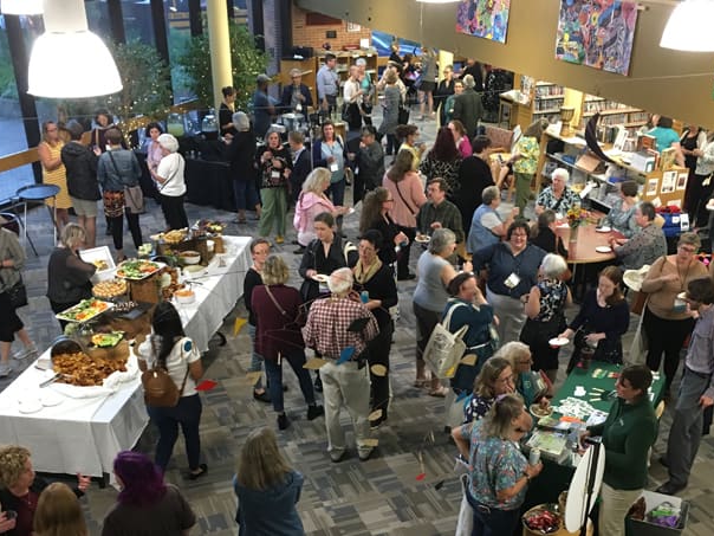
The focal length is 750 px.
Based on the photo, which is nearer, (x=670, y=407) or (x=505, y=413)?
(x=505, y=413)

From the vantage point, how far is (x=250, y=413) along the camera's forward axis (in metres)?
5.87

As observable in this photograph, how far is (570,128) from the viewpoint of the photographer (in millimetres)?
10436

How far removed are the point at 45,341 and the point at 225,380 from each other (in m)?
1.87

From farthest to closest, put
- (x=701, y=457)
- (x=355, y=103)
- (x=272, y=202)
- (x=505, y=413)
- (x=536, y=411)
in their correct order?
(x=355, y=103) → (x=272, y=202) → (x=701, y=457) → (x=536, y=411) → (x=505, y=413)

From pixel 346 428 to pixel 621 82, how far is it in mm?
4252

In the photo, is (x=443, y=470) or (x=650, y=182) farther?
(x=650, y=182)

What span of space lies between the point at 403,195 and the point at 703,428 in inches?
136

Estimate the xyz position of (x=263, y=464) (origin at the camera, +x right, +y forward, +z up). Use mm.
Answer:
(-427, 3419, -892)

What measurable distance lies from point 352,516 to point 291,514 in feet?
4.31

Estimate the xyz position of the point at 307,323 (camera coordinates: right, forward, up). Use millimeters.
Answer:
(-321, 4926, -364)

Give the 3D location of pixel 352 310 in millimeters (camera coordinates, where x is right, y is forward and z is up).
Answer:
(-26, 4801, -272)

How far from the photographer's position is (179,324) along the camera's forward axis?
4.59 m

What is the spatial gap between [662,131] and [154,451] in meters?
7.07

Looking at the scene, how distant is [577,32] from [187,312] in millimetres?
4857

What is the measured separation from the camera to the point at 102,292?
602 centimetres

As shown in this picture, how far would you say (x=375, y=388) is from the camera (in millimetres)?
5600

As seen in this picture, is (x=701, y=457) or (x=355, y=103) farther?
(x=355, y=103)

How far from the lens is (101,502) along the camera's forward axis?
4.92 m

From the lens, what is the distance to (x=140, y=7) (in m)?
12.7

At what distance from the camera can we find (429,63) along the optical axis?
15.1m

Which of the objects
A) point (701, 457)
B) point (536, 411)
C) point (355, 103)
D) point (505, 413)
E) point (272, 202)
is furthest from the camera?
point (355, 103)

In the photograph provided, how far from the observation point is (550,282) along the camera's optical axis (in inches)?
203
